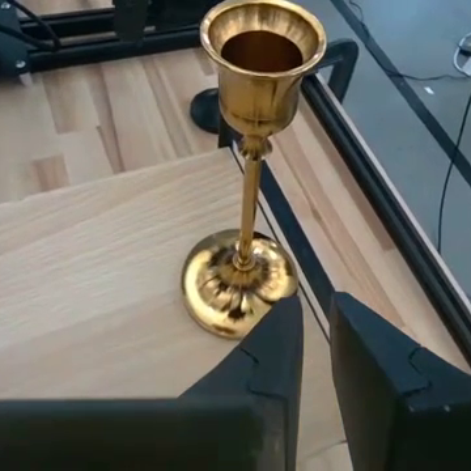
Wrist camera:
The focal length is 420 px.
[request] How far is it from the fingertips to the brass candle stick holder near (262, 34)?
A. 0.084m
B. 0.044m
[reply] A.
